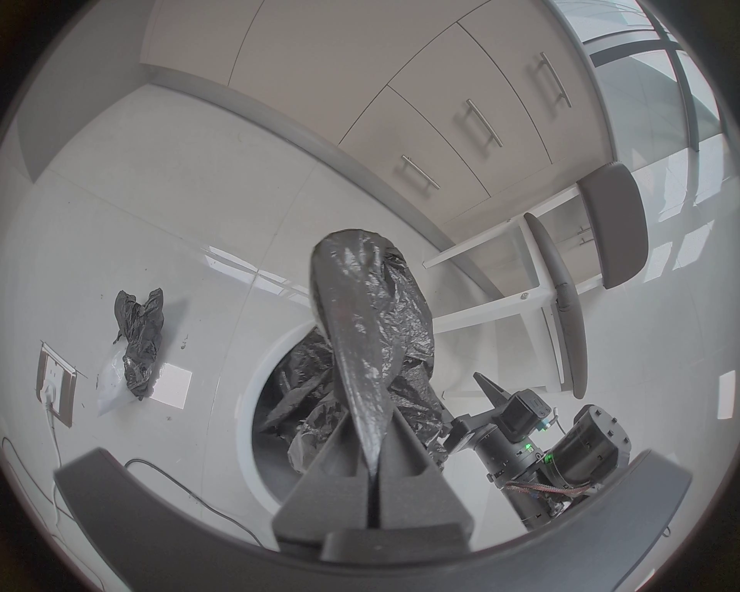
depth to the point at (227, 201) (inches) = 14.6
the point at (520, 276) or the point at (204, 325) nearer camera = point at (204, 325)
the point at (455, 150) camera distance (inches) = 17.5
viewer distance to the point at (258, 153) (inches) = 17.6
closer to camera (the point at (542, 331) vs the point at (477, 161)) = point at (542, 331)
Distance (the point at (477, 161), the point at (542, 331)) (inches) = 18.6
the point at (204, 325) to the point at (227, 201) straight line (inches) = 11.1
